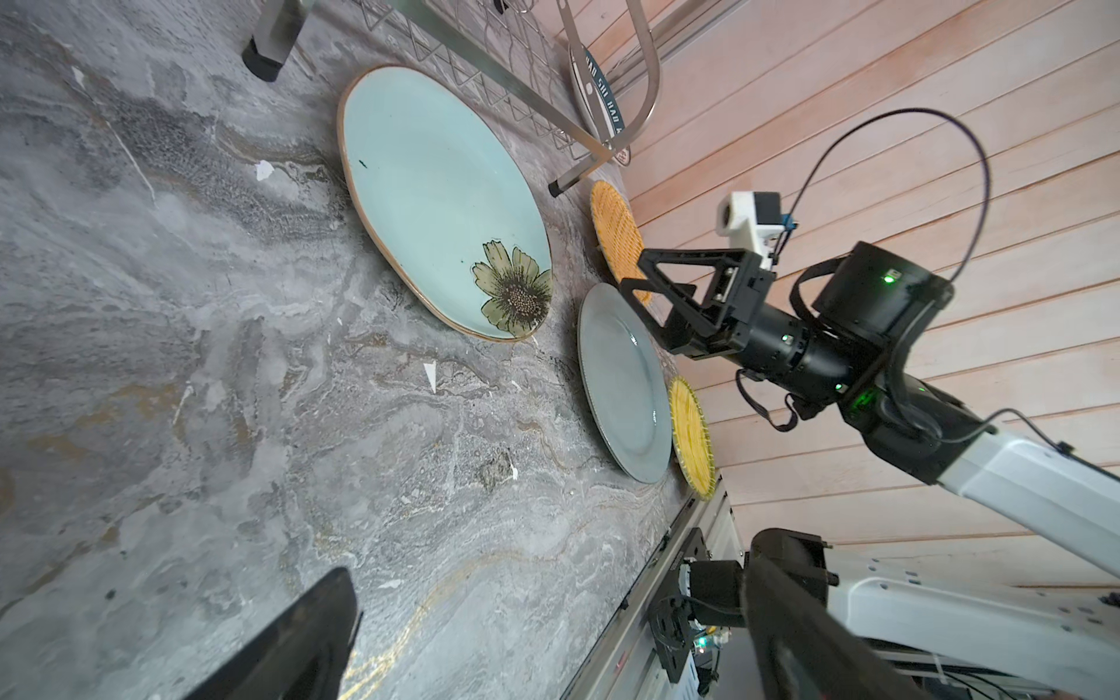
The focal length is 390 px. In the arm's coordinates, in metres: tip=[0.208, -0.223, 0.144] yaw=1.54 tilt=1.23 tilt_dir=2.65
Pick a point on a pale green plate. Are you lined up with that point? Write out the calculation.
Pale green plate: at (441, 195)
Going straight down, the gripper lands at: (303, 591)
Offset right in the picture ≈ 0.018 m
Offset up in the picture ≈ 0.241 m
Picture right, in the arm's axes = (cos(yaw), sin(yaw)) = (cos(1.54), sin(1.54)) = (0.031, 1.000)
Picture up, in the arm's axes = (-sin(yaw), cos(yaw)) = (-1.000, 0.031)
Move = offset right × picture right + offset up × picture up = 0.018 × (0.031, 1.000) + 0.241 × (-1.000, 0.031) = (-0.240, 0.025) m
Target = tip + move = (0.208, -0.223) + (-0.240, 0.025) = (-0.032, -0.198) m
Distance to move = √((-0.240)² + 0.025²) = 0.241 m
Lined up (within 0.02 m)? 0.241 ≥ 0.02, so no
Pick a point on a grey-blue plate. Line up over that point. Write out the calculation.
Grey-blue plate: at (624, 380)
Going straight down, the gripper lands at: (303, 591)
Offset right in the picture ≈ 0.305 m
Offset up in the picture ≈ 0.215 m
Picture right, in the arm's axes = (cos(yaw), sin(yaw)) = (cos(1.54), sin(1.54)) = (0.031, 1.000)
Picture up, in the arm's axes = (-sin(yaw), cos(yaw)) = (-1.000, 0.031)
Move = offset right × picture right + offset up × picture up = 0.305 × (0.031, 1.000) + 0.215 × (-1.000, 0.031) = (-0.206, 0.312) m
Target = tip + move = (0.208, -0.223) + (-0.206, 0.312) = (0.002, 0.089) m
Distance to move = √((-0.206)² + 0.312²) = 0.374 m
Lined up already (within 0.02 m)? 0.374 ≥ 0.02, so no
